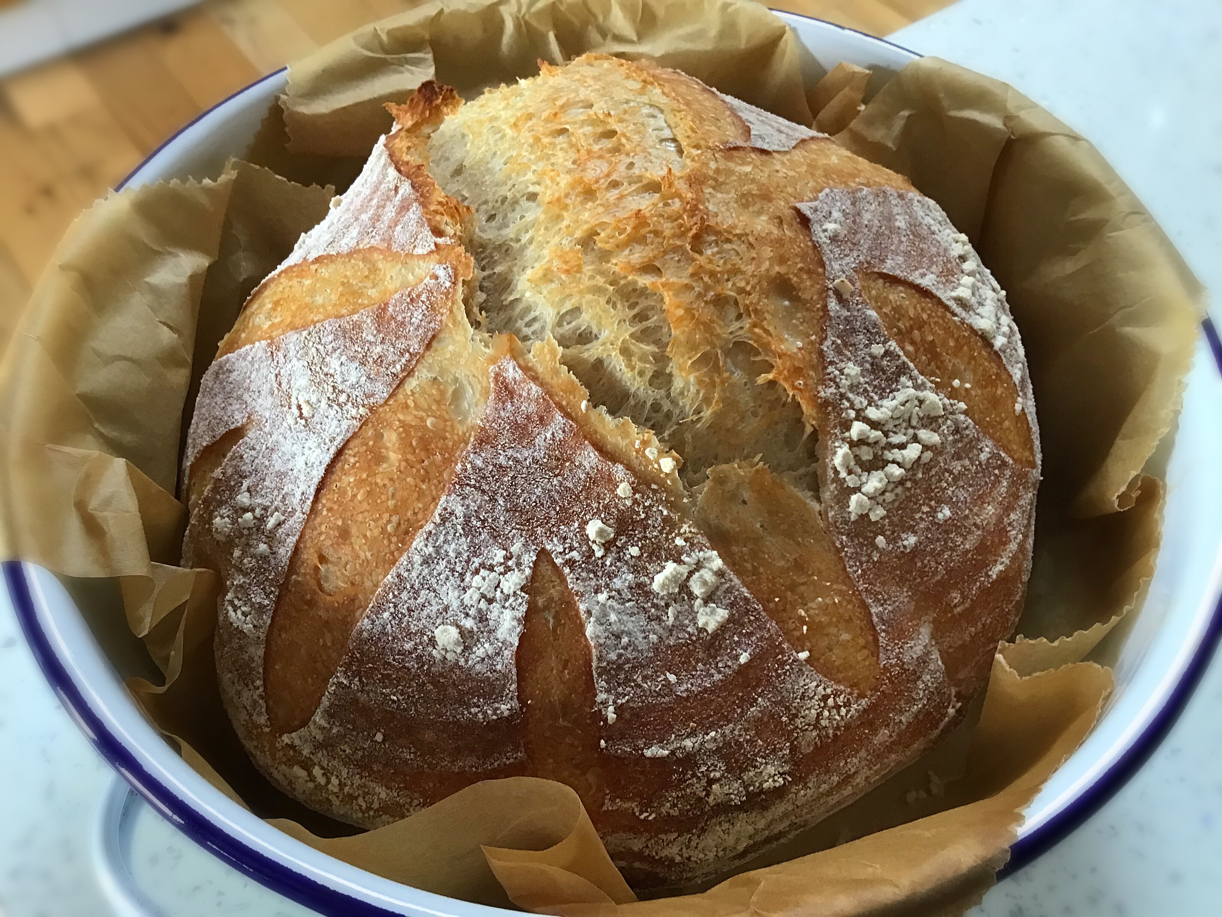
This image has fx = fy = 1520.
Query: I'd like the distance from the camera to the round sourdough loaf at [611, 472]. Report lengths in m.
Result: about 0.342 m
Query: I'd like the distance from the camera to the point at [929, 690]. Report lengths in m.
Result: about 0.362 m
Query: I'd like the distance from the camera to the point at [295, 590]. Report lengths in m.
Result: about 0.360 m
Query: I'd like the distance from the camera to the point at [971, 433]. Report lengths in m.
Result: about 0.367 m
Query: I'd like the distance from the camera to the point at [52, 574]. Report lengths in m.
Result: about 0.348 m
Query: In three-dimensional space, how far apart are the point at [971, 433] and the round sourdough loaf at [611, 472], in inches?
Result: about 3.6 in
